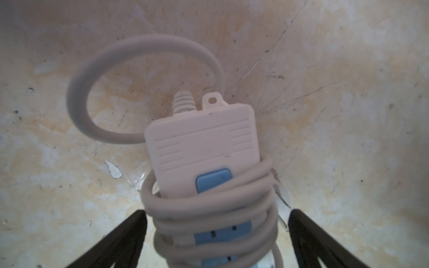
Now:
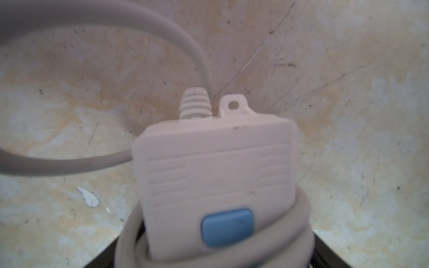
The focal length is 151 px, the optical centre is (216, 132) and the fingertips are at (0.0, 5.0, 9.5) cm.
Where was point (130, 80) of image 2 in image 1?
[156, 79]
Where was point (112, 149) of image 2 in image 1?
[136, 131]
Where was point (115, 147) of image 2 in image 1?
[138, 130]
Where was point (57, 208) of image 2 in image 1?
[87, 177]
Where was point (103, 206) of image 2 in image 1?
[125, 178]
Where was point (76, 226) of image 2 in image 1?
[101, 193]
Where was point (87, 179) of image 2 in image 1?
[114, 155]
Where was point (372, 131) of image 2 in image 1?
[341, 133]
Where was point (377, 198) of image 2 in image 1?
[345, 188]
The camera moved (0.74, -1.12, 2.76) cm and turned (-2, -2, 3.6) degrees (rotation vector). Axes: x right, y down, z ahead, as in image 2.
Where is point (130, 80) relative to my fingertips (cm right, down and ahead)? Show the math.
Same point in image 1: (156, 79)
Lens distortion: small
Corrected for the turn = (156, 79) rotated by (2, 2, -3.6) degrees = (158, 78)
Parallax in x = 158 - 130 = 28 px
Pixels from centre = 158 - 216 = -58 px
Depth = (focal length * move right - pixels from centre * move ahead) / parallax = (151 * 0.74 - (-58) * 2.76) / 28 = (111.74 - (-160.08)) / 28 = 271.82 / 28 = 9.7 cm
Right of the camera ≈ -5.6 cm
Down from the camera ≈ -3.1 cm
Offset = (right, down, depth) - fingertips = (-5.6, -3.1, 9.7) - (0.0, 5.0, 9.5) = (-5.6, -8.1, 0.2) cm
Between the fingers? no
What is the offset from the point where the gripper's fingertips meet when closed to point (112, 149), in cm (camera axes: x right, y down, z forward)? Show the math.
Same point in image 1: (136, 131)
Lens distortion: small
Corrected for the turn = (136, 131) rotated by (2, 2, -3.6) degrees = (143, 131)
Parallax in x = 143 - 112 = 31 px
Pixels from centre = 143 - 216 = -73 px
Depth = (focal length * move right - pixels from centre * move ahead) / parallax = (151 * 0.74 - (-73) * 2.76) / 31 = (111.74 - (-201.48)) / 31 = 313.22 / 31 = 10.1 cm
Right of the camera = (x - centre x) * depth / focal length = (112 - 216) * 10.1 / 151 = -7.0 cm
Down from the camera = (y - centre y) * depth / focal length = (149 - 132) * 10.1 / 151 = 1.1 cm
Offset = (right, down, depth) - fingertips = (-7.0, 1.1, 10.1) - (0.0, 5.0, 9.5) = (-7.0, -3.9, 0.6) cm
Between the fingers? no
